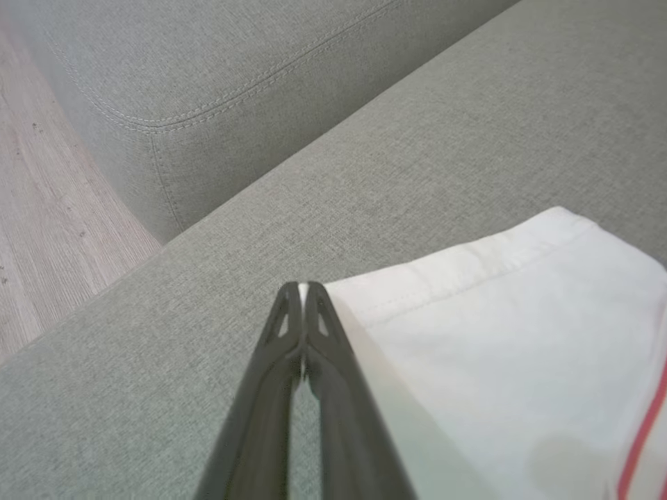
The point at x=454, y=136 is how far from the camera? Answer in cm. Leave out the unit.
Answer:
20.4
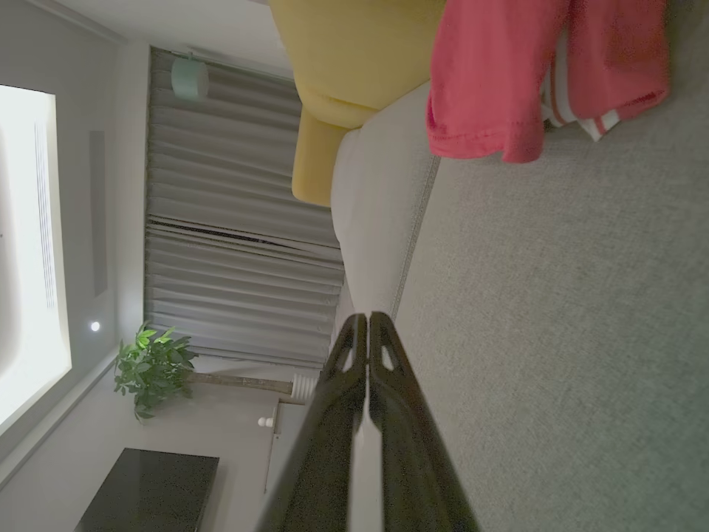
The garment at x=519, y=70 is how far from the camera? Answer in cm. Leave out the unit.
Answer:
15.8
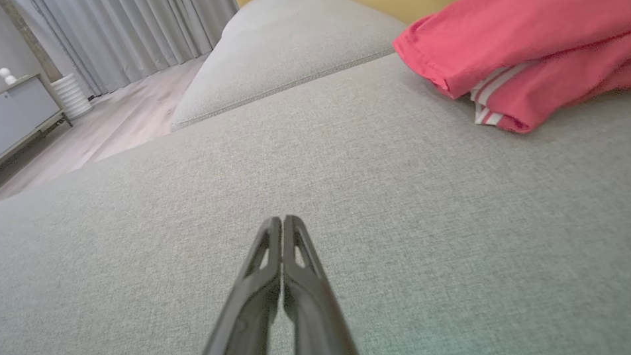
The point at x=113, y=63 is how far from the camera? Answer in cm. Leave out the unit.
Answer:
347.1
